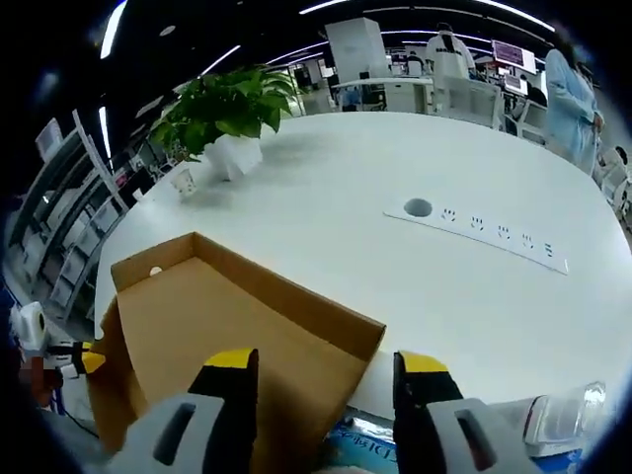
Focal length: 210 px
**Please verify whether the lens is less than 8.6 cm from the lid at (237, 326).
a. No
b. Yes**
a

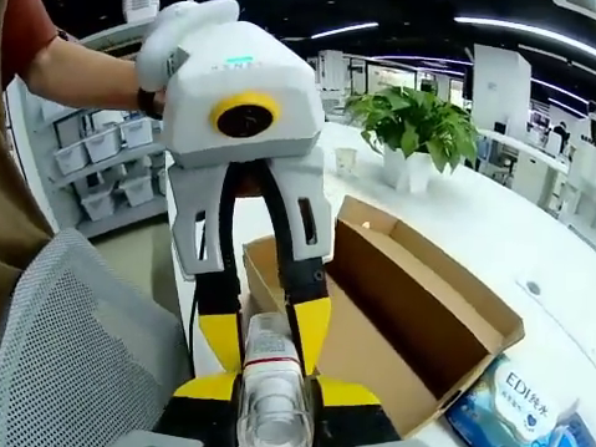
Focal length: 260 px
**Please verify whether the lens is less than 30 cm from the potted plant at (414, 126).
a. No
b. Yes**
a

